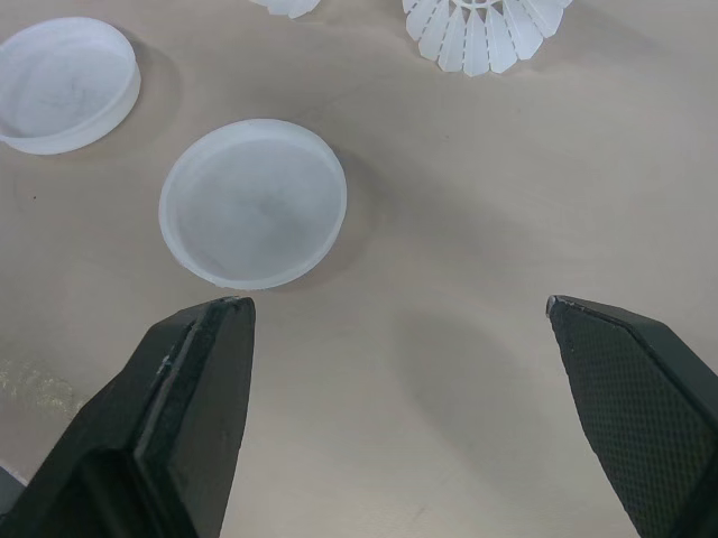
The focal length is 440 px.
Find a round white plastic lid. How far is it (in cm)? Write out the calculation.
Pixel: (252, 202)
Edge pixels: (159, 205), (346, 205)
Span in the image = 346 − 159 = 187 px
True span ≈ 6.5 cm
Depth = focal length × true span / span in the image = 440 × 6.5 / 187 = 15.3 cm
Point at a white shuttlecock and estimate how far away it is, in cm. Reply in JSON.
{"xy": [475, 36], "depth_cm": 16.8}
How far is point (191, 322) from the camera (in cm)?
7.5
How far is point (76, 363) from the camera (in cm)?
13.8
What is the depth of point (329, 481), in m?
0.12
